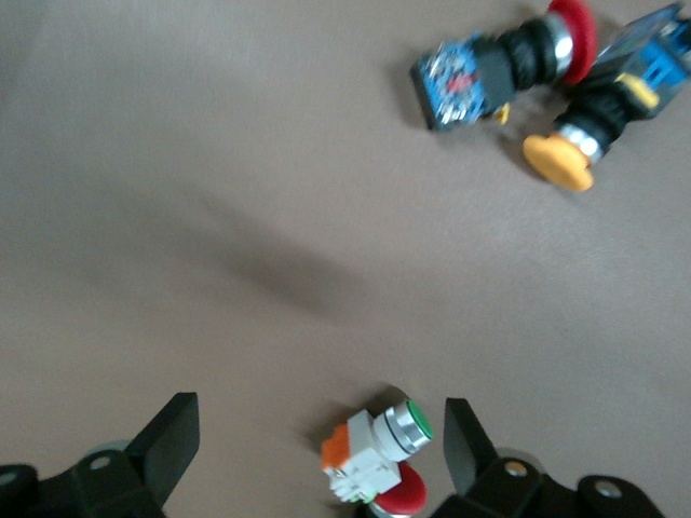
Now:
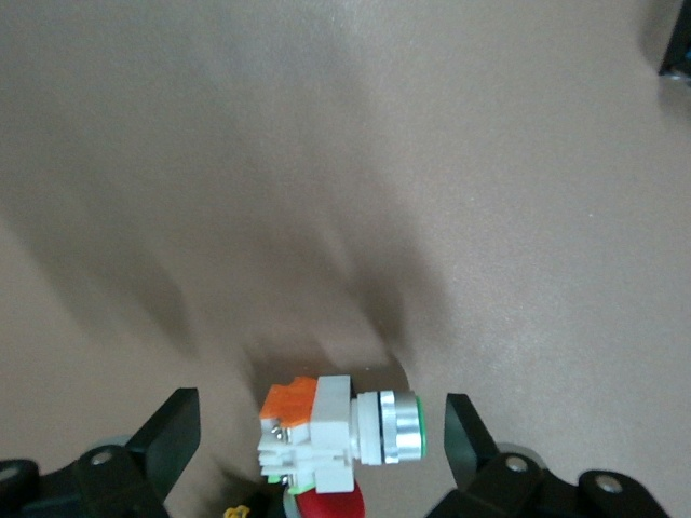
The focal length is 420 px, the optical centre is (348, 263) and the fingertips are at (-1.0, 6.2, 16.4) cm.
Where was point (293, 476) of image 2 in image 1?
[362, 492]
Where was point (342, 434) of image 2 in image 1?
[373, 454]
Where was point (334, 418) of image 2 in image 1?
[363, 447]
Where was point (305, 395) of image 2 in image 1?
[342, 439]
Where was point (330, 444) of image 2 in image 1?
[370, 463]
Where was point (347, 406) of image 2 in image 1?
[369, 433]
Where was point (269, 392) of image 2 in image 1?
[322, 449]
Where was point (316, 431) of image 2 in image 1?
[357, 461]
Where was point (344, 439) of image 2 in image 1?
[376, 456]
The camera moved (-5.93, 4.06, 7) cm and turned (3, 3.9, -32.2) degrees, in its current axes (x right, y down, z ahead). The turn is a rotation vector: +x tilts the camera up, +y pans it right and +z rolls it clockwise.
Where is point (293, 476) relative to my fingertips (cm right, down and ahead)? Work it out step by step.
In image 1: (362, 492)
Lens distortion: small
Corrected for the turn = (362, 492) rotated by (-3, -3.9, 32.2) degrees = (199, 486)
Shift in x = 199 - 293 = -94 px
Pixels from centre = 199 - 348 = -149 px
Depth = (focal length * move right - pixels from centre * move ahead) / shift = (420 * (-5.93) - (-149) * 7) / (-94) = (-2490.6 - (-1043)) / (-94) = -1447.6 / (-94) = 15.4 cm
Right of the camera = (x - centre x) * depth / focal length = (293 - 348) * 15.4 / 420 = -2.0 cm
Down from the camera = (y - centre y) * depth / focal length = (476 - 263) * 15.4 / 420 = 7.8 cm
From the fingertips = (right, down, depth) - fingertips = (-2.0, 7.8, 15.4) - (-1.0, 6.2, 16.4) = (-1.0, 1.6, -1.0) cm
Would closing now pinch that exact spot? maybe
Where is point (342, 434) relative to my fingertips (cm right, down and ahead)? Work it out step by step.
In image 1: (373, 454)
Lens distortion: small
Corrected for the turn = (373, 454) rotated by (-3, -3.9, 32.2) degrees = (231, 457)
Shift in x = 231 - 342 = -111 px
Pixels from centre = 231 - 348 = -117 px
Depth = (focal length * move right - pixels from centre * move ahead) / shift = (420 * (-5.93) - (-117) * 7) / (-111) = (-2490.6 - (-819)) / (-111) = -1671.6 / (-111) = 15.1 cm
Right of the camera = (x - centre x) * depth / focal length = (342 - 348) * 15.1 / 420 = -0.2 cm
Down from the camera = (y - centre y) * depth / focal length = (434 - 263) * 15.1 / 420 = 6.1 cm
From the fingertips = (right, down, depth) - fingertips = (-0.2, 6.1, 15.1) - (-1.0, 6.2, 16.4) = (0.8, -0.1, -1.3) cm
Would closing now pinch that exact spot? yes
